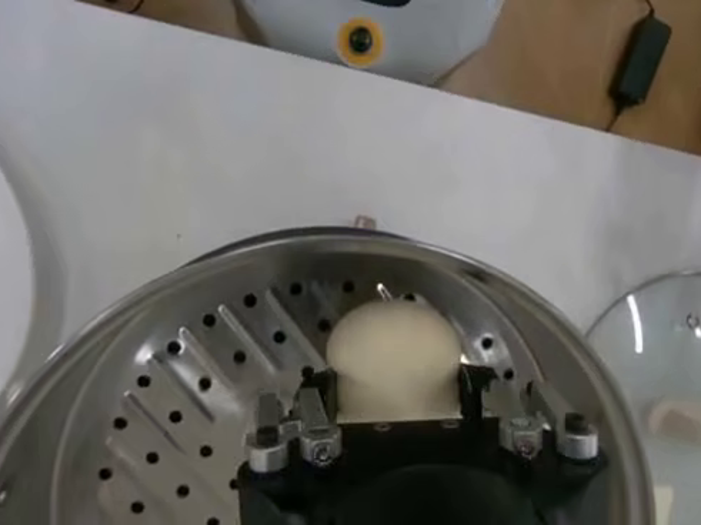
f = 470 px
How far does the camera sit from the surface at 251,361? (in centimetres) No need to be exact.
The depth is 25 centimetres.
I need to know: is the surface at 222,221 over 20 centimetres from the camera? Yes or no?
yes
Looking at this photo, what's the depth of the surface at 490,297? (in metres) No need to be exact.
About 0.26 metres from the camera.
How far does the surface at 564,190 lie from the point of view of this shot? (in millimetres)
Somewhere near 423 millimetres.
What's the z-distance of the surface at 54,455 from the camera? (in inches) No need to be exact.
The camera is 9 inches from the surface at 54,455.
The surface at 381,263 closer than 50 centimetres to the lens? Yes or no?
yes
